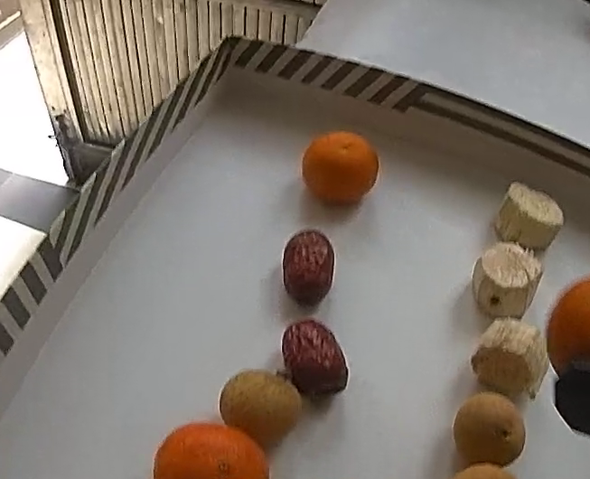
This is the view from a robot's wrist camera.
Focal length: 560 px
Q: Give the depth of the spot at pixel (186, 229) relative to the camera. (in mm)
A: Roughly 229mm from the viewpoint.
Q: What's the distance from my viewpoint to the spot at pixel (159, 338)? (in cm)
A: I'd say 19.5cm.
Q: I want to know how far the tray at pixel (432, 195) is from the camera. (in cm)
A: Looks like 25.1cm.
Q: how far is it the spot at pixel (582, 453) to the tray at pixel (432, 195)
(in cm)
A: It's about 13.0cm.
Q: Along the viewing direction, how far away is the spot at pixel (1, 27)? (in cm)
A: 178.2cm from the camera.
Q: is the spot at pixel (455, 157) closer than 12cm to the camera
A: No
